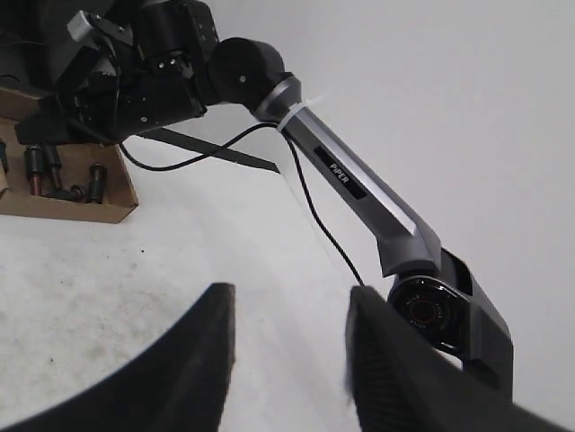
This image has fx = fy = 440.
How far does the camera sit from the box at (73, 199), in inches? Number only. 20.9
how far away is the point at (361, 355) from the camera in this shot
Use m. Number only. 0.104
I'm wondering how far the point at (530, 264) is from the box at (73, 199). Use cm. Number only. 65.7
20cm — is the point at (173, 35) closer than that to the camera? no
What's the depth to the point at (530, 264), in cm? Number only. 69.1
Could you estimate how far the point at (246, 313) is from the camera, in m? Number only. 0.631
